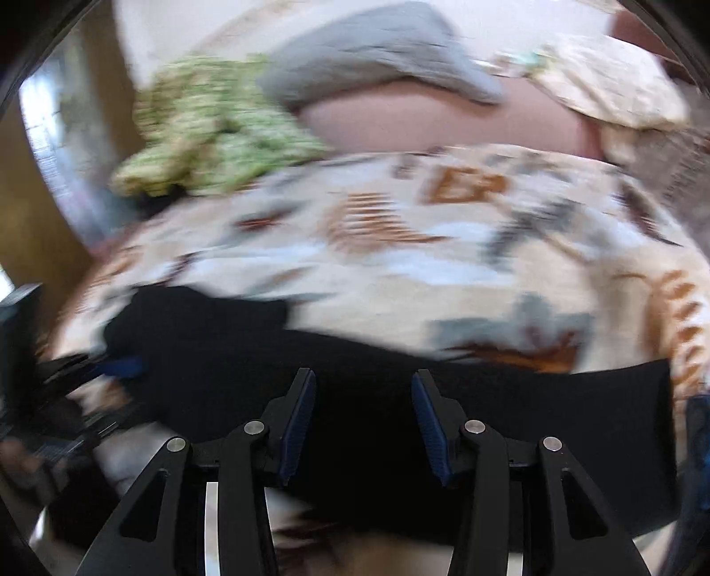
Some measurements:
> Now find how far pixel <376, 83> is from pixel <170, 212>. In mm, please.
~625mm
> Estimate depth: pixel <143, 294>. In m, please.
~0.282m
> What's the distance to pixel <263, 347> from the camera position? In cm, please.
~19.1cm
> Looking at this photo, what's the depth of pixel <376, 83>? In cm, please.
~44.5cm
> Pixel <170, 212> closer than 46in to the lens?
yes
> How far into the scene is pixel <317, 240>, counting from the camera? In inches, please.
~12.6in
